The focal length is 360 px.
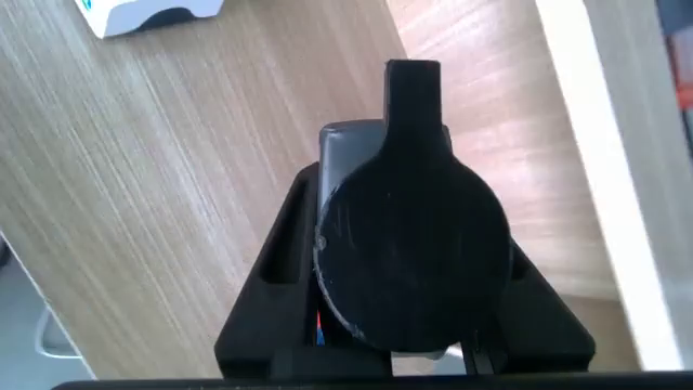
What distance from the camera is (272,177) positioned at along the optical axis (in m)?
0.374

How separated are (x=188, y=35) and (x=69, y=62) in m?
0.102

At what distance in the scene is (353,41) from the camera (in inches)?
18.11

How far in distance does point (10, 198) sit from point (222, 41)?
0.222m

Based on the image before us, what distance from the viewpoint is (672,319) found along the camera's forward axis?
0.856 feet

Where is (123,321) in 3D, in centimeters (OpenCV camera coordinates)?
(-18.2, 10.4, 28.5)

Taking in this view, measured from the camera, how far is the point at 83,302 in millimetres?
271

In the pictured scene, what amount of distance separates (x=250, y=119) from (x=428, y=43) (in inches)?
9.69

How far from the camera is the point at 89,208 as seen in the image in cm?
27.9

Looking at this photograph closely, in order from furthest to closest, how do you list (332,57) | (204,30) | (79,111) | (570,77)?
(332,57), (204,30), (79,111), (570,77)

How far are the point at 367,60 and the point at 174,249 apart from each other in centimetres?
33.0

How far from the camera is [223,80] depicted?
353mm

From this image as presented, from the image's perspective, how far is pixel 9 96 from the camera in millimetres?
257

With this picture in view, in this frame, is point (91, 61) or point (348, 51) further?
point (348, 51)

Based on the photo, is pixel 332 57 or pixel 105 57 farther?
pixel 332 57

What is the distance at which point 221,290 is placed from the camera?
33.3 cm

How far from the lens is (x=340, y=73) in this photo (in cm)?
44.2

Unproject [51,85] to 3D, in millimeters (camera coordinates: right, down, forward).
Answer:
(-230, -84, 272)

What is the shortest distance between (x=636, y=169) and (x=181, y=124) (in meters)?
0.364

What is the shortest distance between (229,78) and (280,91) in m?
0.058

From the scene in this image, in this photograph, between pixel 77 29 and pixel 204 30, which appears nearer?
pixel 77 29

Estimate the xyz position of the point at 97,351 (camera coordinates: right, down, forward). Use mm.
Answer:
(-195, 124, 274)

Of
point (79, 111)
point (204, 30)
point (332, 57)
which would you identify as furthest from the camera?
point (332, 57)
